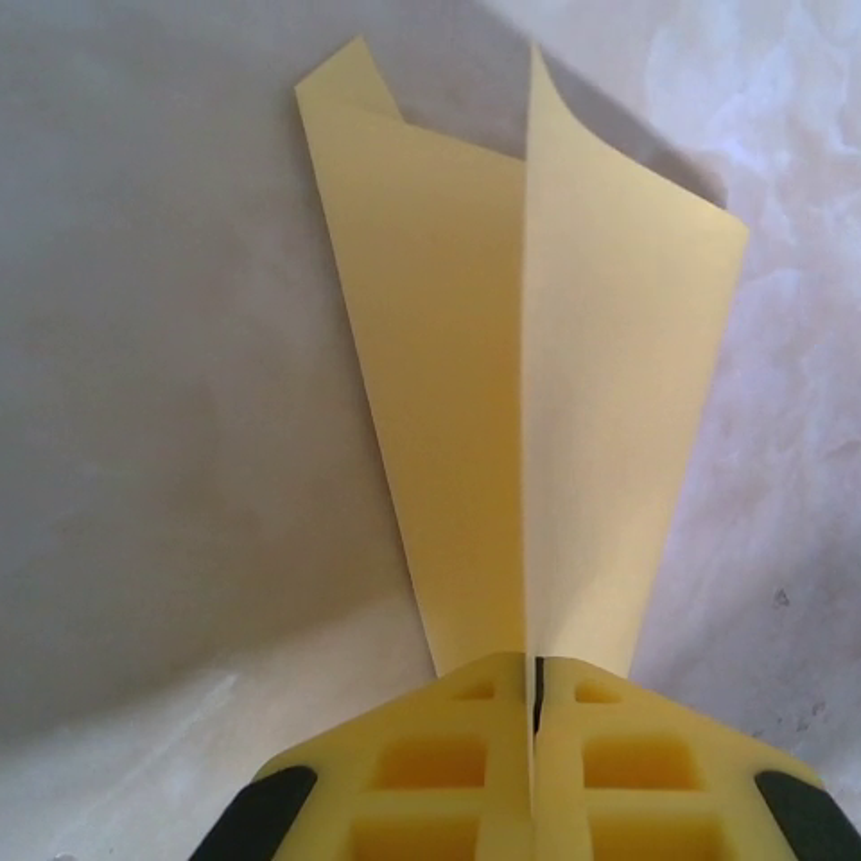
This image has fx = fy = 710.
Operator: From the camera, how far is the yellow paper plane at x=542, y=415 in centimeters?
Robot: 11.2
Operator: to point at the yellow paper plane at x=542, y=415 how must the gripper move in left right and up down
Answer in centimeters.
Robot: 0.1 right; 2.6 up
